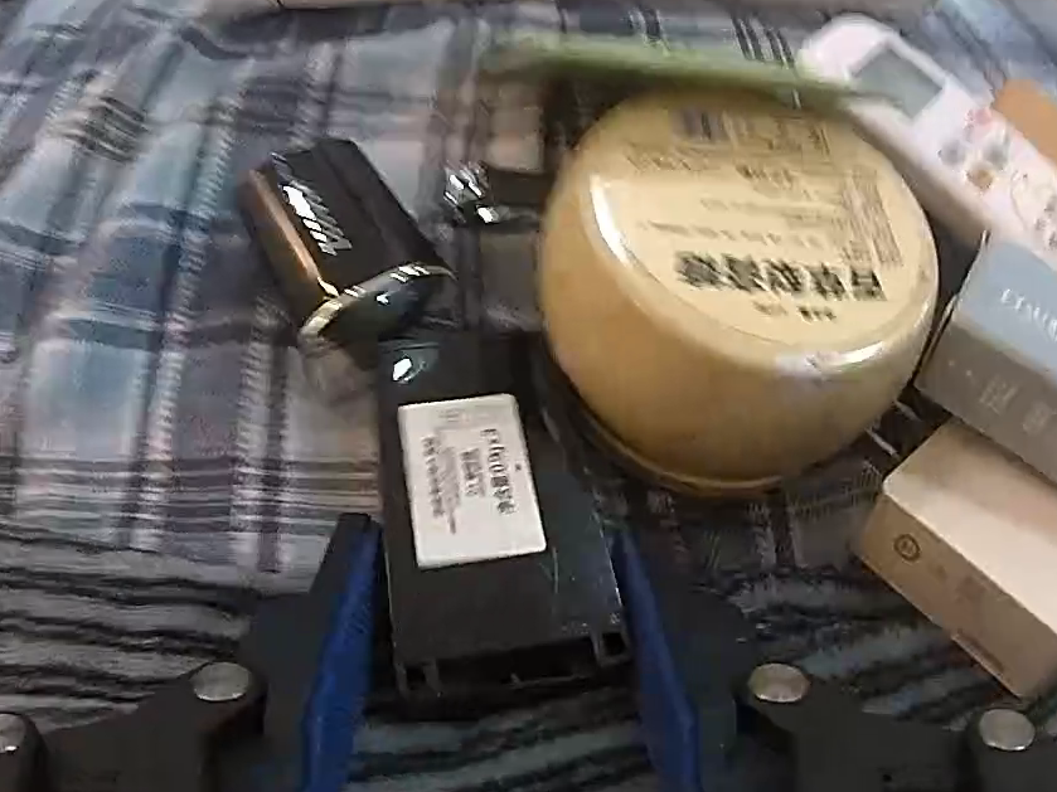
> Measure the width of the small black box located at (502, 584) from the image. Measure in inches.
approx. 1.2 inches
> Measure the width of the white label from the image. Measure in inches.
approx. 0.7 inches
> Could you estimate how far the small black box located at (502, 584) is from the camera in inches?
approx. 4.1 inches
